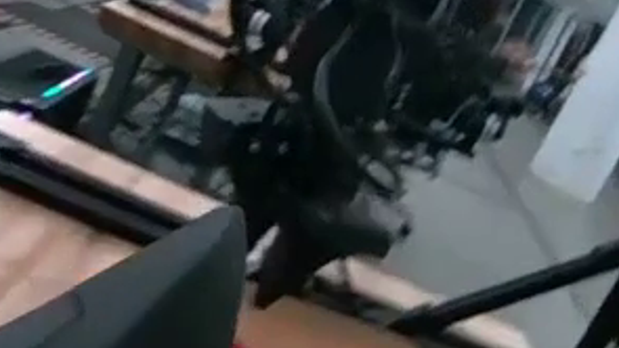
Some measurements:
The distance from the camera to pixel [586, 15] is 4.81 metres.
Seen from the camera, pixel [380, 235] lies at a depth of 0.44 metres.
The camera sees pixel [26, 87] at a depth of 1.94 metres.
